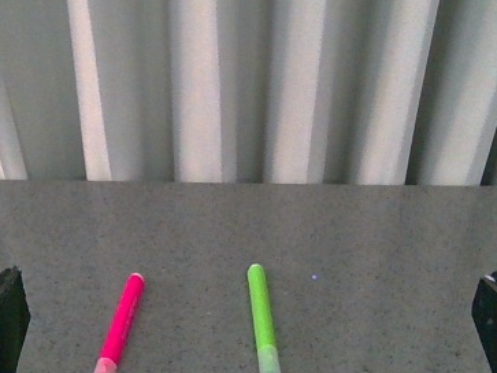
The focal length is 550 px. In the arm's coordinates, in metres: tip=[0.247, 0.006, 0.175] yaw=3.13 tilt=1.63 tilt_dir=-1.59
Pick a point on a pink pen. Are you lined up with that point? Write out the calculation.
Pink pen: pixel (111, 353)
Where the gripper would land if it went straight down: below the image
Offset right in the image ~ -0.081 m
Offset up in the image ~ 0.228 m
Image right, in the arm's axes = (cos(yaw), sin(yaw)) = (cos(3.13), sin(3.13)) = (-1.000, 0.012)
Image up, in the arm's axes = (-sin(yaw), cos(yaw)) = (-0.012, -1.000)
Move = offset right * image right + offset up * image up = -0.081 * (-1.000, 0.012) + 0.228 * (-0.012, -1.000) = (0.078, -0.229) m
New position = tip + move = (0.247, 0.006) + (0.078, -0.229) = (0.325, -0.223) m
Length of the move = sqrt(0.078**2 + (-0.229)**2) = 0.242 m
Lined up (within 0.02 m)? 0.242 >= 0.02, so no
